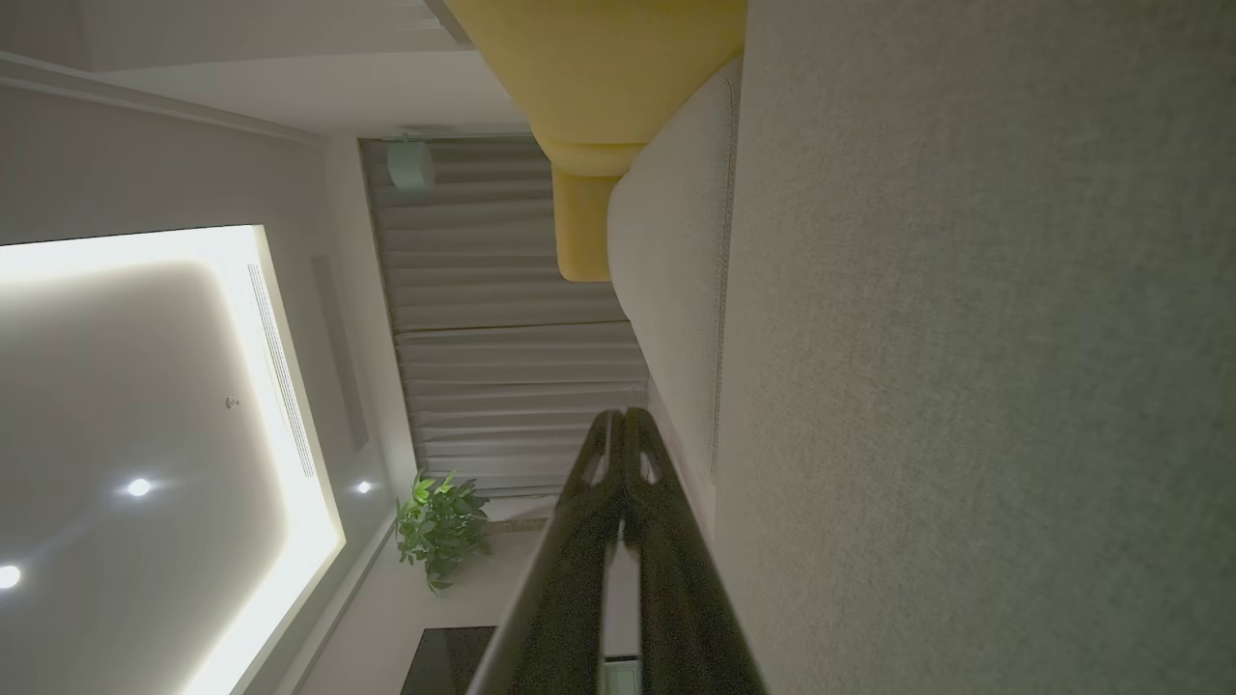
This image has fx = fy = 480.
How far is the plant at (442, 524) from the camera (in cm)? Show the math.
Real size ≈ 73.4 cm
Edge pixels: (440, 483), (446, 586)
Apparent size = √((446 - 440)² + (586 - 483)²) = 103 px
Distance = focal length × real size / apparent size = 480 × 73.4 / 103 = 342.1 cm
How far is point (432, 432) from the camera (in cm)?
408.6
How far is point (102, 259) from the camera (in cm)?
167.3
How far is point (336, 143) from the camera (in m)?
3.257
